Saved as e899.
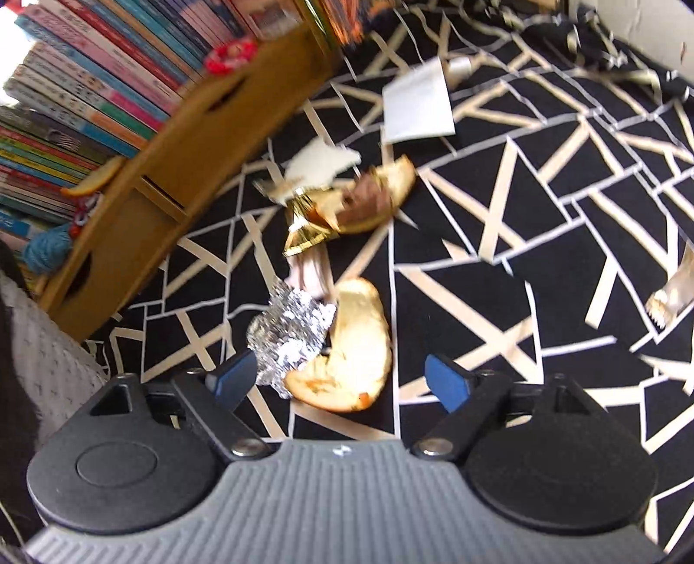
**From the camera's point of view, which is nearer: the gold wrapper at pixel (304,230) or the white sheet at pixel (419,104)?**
The gold wrapper

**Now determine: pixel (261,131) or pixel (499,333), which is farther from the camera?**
Pixel (261,131)

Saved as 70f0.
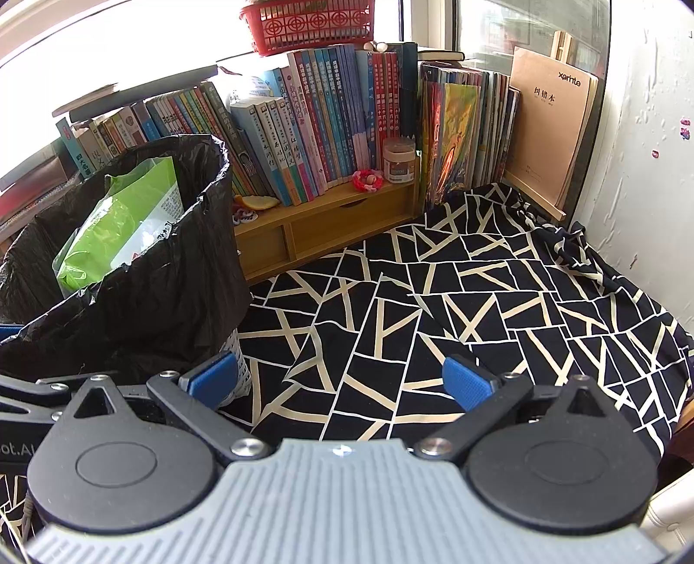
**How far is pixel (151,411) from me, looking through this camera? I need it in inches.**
About 2.8 inches

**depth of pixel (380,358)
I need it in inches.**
About 14.8 inches

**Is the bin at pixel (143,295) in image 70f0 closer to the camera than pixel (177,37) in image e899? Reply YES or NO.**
YES

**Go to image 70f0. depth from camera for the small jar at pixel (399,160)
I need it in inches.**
About 19.2 inches

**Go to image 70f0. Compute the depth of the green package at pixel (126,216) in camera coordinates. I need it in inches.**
About 8.9 inches

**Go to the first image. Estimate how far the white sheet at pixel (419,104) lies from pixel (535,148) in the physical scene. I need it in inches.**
About 4.2 inches

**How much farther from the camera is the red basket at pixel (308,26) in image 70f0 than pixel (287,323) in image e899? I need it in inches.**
6.0 inches

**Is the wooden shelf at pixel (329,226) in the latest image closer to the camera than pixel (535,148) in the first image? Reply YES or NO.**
NO

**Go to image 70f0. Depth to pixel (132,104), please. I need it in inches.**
About 12.3 inches

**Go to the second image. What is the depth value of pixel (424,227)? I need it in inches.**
About 21.2 inches

